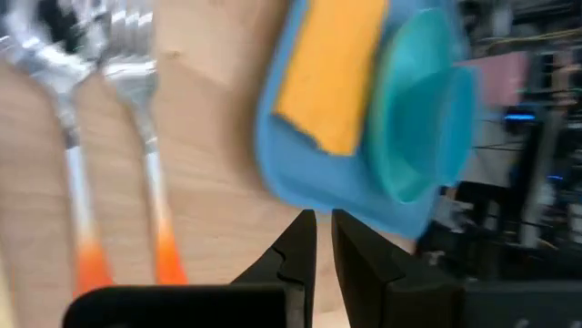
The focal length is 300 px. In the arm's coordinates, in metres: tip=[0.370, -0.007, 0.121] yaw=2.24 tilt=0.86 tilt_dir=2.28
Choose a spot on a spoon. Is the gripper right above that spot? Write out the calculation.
Spoon: at (55, 66)
Where the gripper would land: (146, 152)
Gap right in the picture ≈ -0.041 m
Gap up in the picture ≈ 0.055 m
Picture right, in the arm's axes = (cos(yaw), sin(yaw)) = (cos(2.24), sin(2.24)) = (-0.620, 0.784)
Picture up, in the arm's axes = (-sin(yaw), cos(yaw)) = (-0.784, -0.620)
Move = gap right * picture right + gap up * picture up = -0.041 * (-0.620, 0.784) + 0.055 * (-0.784, -0.620) = (-0.018, -0.066) m
Target = tip + move = (0.370, -0.007) + (-0.018, -0.066) = (0.352, -0.073) m
Distance to move = sqrt((-0.018)^2 + (-0.066)^2) = 0.068 m
Lined up (within 0.02 m)? 0.068 >= 0.02, so no
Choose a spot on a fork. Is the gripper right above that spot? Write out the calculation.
Fork: at (127, 68)
Where the gripper would land: (146, 152)
Gap right in the picture ≈ -0.003 m
Gap up in the picture ≈ 0.054 m
Picture right, in the arm's axes = (cos(yaw), sin(yaw)) = (cos(2.24), sin(2.24)) = (-0.620, 0.784)
Picture up, in the arm's axes = (-sin(yaw), cos(yaw)) = (-0.784, -0.620)
Move = gap right * picture right + gap up * picture up = -0.003 * (-0.620, 0.784) + 0.054 * (-0.784, -0.620) = (-0.040, -0.036) m
Target = tip + move = (0.370, -0.007) + (-0.040, -0.036) = (0.330, -0.043) m
Distance to move = sqrt((-0.040)^2 + (-0.036)^2) = 0.054 m
Lined up (within 0.02 m)? 0.054 >= 0.02, so no
